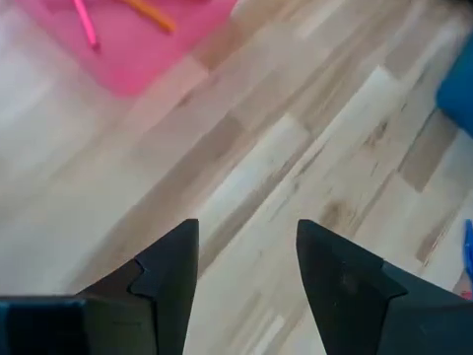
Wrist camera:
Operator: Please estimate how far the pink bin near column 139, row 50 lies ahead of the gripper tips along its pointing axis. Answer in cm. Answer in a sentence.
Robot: The forward distance from the fingertips along the tool axis to the pink bin near column 139, row 50 is 25.9 cm.
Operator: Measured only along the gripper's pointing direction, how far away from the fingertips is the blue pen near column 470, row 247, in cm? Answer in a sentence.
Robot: Ignoring sideways offset, the blue pen near column 470, row 247 is ahead of the fingertips along the tool axis by 21.8 cm.
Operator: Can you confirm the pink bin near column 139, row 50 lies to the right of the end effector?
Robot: no
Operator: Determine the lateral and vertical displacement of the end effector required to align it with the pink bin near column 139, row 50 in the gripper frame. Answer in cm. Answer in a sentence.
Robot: The in-plane displacement from the gripper axis to the pink bin near column 139, row 50 amounts to 9.9 cm left and 6.9 cm up.
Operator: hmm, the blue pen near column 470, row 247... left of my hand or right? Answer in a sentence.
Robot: Aligning the TCP with the blue pen near column 470, row 247 requires a shift to the right.
